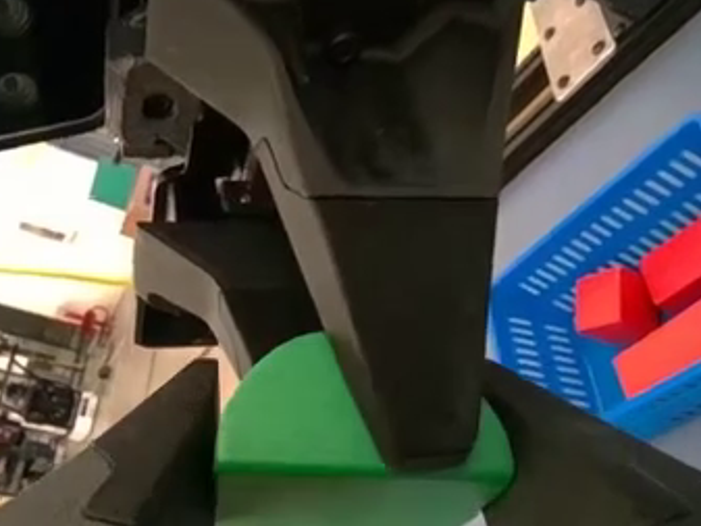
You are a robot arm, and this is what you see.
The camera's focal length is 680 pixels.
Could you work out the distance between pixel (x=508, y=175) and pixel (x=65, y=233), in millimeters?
I get 4803 mm.
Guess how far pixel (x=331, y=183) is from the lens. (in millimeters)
Somewhere near 94 mm.
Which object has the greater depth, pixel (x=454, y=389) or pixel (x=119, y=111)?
Farther: pixel (x=119, y=111)
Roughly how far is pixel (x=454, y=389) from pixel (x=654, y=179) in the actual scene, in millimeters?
It's about 290 mm.
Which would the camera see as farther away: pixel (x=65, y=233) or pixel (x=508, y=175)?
Pixel (x=65, y=233) is the more distant one.
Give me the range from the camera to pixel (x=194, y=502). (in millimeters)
Close to 76 mm.
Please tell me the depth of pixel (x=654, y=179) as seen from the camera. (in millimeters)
Maybe 341 mm.
